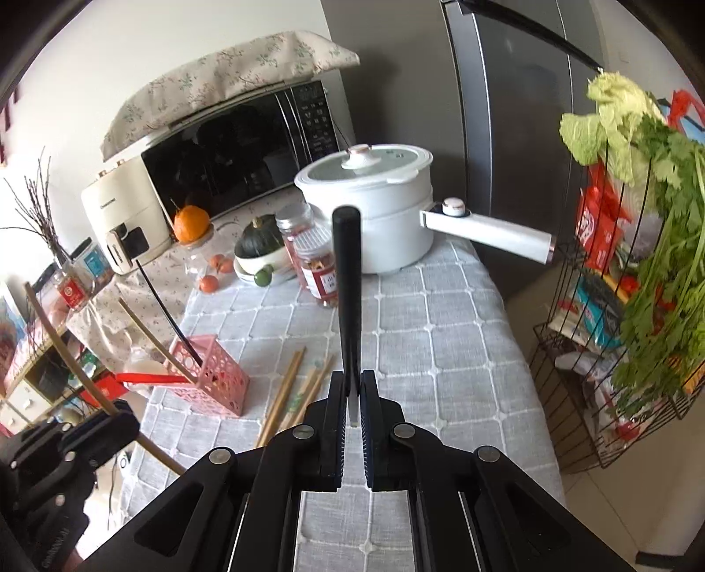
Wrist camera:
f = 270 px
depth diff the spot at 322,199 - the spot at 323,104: -11.7 cm.
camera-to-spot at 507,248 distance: 32.5 cm.
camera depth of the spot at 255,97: 41.9 cm.
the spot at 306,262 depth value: 37.4 cm.
